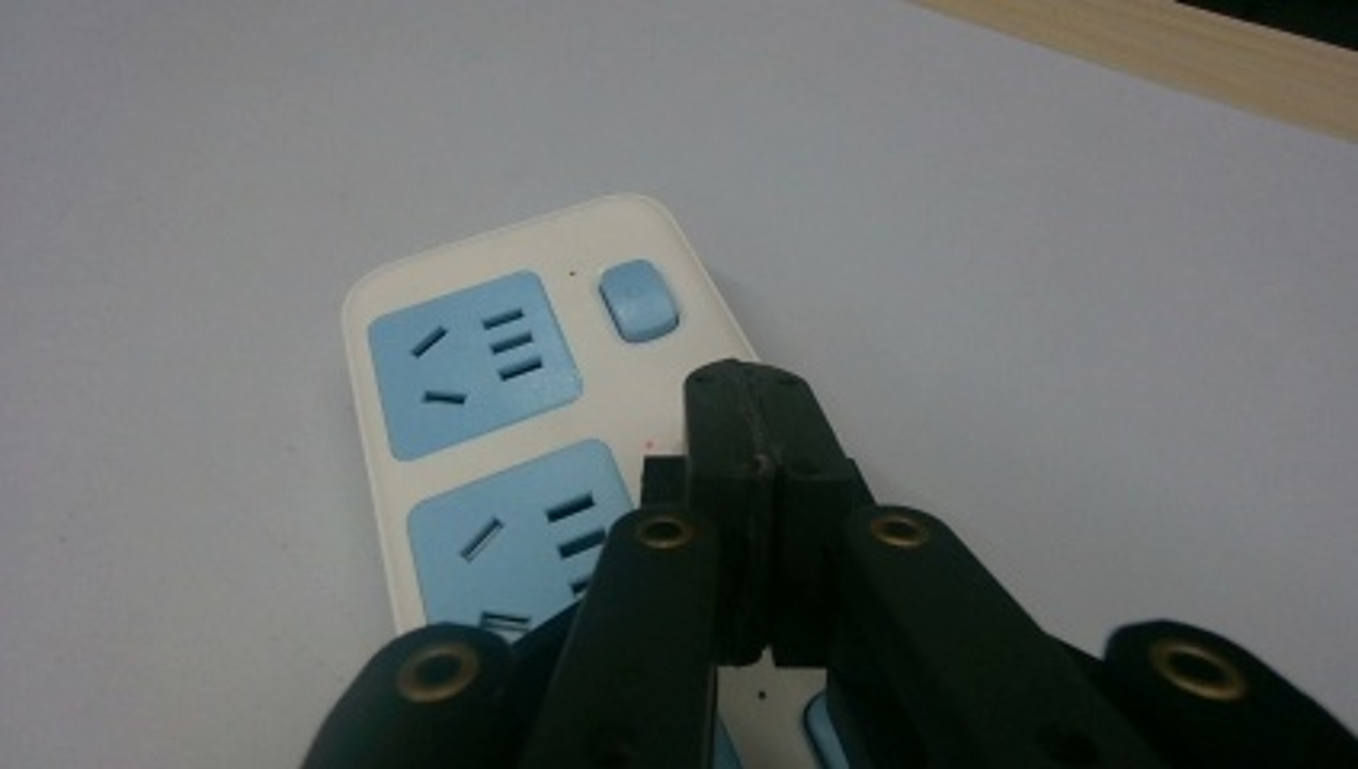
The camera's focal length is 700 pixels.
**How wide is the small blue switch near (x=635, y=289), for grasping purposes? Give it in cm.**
I'd estimate 1.1 cm.

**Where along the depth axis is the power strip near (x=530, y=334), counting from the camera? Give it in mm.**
I'd estimate 130 mm.

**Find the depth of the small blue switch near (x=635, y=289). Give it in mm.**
About 132 mm.

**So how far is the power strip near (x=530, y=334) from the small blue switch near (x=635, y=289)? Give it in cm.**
~2.1 cm

